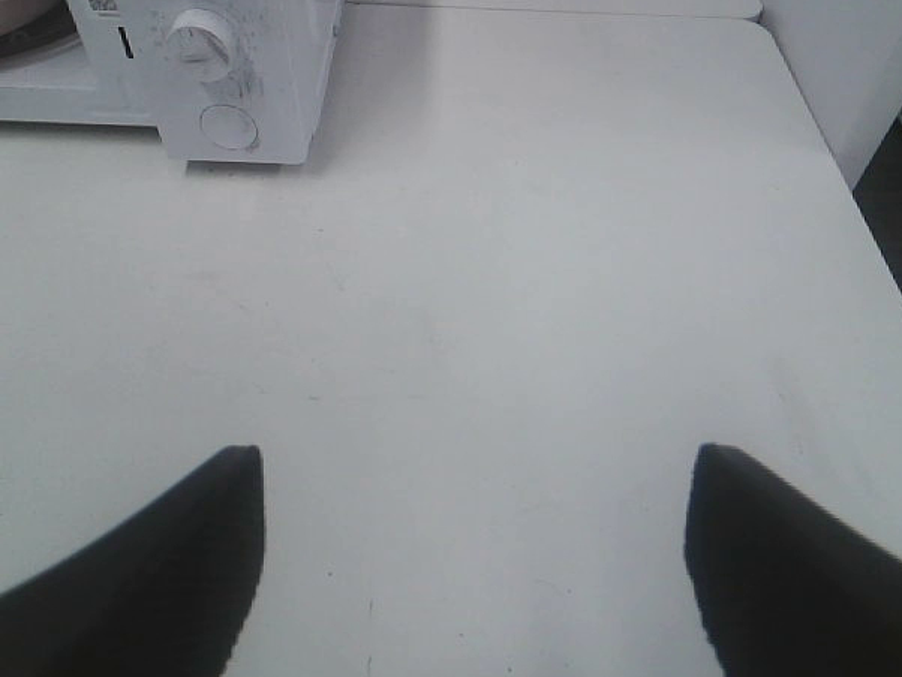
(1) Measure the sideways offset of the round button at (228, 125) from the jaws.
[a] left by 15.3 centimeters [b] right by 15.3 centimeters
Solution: a
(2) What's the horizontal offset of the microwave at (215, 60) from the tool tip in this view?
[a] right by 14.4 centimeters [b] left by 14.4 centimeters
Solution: b
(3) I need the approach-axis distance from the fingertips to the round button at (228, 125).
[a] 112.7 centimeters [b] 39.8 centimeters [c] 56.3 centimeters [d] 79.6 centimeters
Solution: b
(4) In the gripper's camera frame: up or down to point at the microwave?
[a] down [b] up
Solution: b
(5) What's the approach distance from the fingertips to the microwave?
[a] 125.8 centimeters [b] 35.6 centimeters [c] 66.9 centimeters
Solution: b
